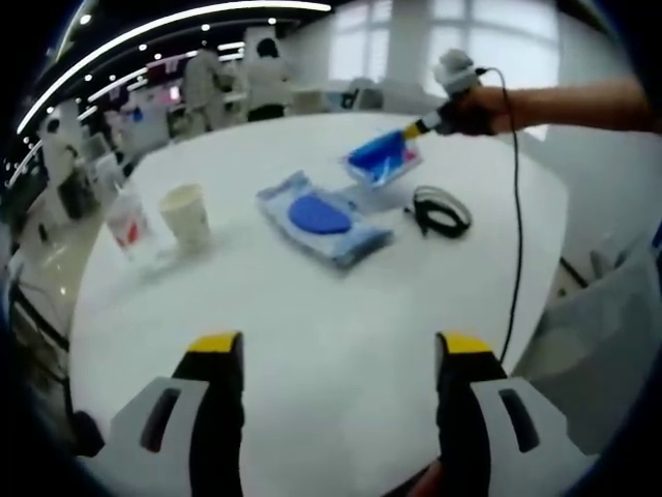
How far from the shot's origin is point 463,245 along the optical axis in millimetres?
315

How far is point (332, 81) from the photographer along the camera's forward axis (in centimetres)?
360.1

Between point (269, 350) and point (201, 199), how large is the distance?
0.682ft

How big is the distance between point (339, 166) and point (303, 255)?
0.974 ft

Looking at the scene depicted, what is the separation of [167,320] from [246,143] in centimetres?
62.0

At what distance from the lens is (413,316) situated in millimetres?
223

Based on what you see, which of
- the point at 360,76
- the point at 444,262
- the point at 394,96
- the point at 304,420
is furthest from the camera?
the point at 360,76

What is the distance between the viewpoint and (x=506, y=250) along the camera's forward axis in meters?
0.315

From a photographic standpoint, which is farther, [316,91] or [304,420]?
[316,91]

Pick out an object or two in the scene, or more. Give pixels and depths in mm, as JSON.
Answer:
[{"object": "table", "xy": [310, 311], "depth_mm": 223}]

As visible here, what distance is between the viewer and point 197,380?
61mm

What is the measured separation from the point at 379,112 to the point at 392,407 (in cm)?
255.5

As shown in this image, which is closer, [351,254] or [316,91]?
[351,254]

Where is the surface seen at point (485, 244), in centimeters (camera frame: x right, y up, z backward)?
(25.7, 0.0, -32.1)

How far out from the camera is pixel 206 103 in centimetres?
171.2

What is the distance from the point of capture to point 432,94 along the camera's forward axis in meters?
2.061

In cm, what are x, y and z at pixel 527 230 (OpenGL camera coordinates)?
(44.3, 3.4, -37.3)

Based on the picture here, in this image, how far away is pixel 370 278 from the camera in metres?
0.261
